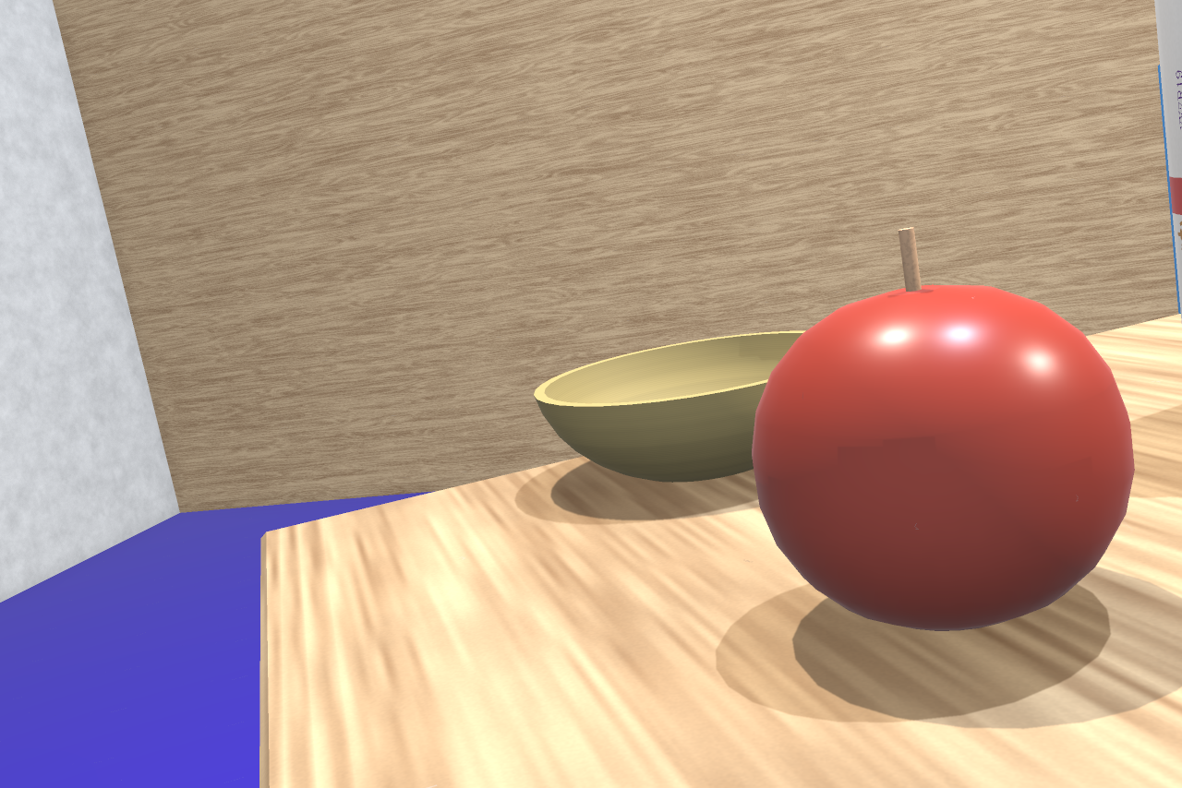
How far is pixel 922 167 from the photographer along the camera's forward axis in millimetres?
3242

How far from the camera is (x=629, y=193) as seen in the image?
352.5 centimetres

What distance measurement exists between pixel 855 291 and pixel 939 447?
10.847 feet

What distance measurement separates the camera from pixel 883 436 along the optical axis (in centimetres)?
16.9

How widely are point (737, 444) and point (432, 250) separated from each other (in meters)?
3.56

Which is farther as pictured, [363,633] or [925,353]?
[363,633]

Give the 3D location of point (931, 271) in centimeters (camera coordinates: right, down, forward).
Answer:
(97.0, -34.9, 329.9)

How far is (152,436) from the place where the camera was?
13.962 ft

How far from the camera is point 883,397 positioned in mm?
171

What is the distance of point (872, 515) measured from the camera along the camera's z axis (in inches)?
6.74

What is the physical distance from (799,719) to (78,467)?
4134 mm

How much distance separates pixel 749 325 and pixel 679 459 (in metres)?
3.25

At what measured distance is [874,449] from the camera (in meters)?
0.17

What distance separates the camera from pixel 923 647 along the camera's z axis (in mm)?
188

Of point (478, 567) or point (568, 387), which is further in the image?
point (568, 387)

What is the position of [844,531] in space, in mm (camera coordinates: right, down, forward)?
(38, 21, 175)

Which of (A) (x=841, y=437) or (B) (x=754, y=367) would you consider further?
(B) (x=754, y=367)
